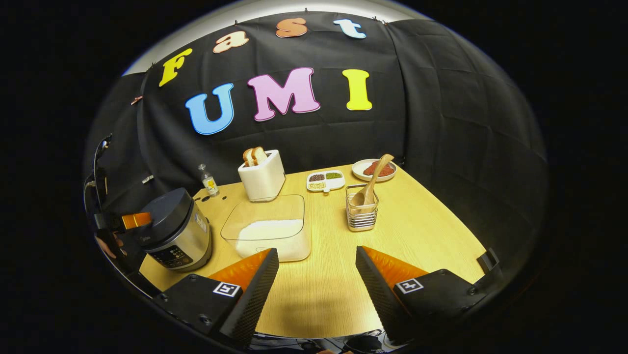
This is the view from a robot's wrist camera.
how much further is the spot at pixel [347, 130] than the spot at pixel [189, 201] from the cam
529 mm
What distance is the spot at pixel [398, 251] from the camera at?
304 mm
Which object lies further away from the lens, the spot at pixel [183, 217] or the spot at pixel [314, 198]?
The spot at pixel [314, 198]
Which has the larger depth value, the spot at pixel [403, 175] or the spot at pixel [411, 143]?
The spot at pixel [411, 143]
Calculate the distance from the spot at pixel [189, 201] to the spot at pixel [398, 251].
578 mm
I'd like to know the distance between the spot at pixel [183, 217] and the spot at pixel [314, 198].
453 mm
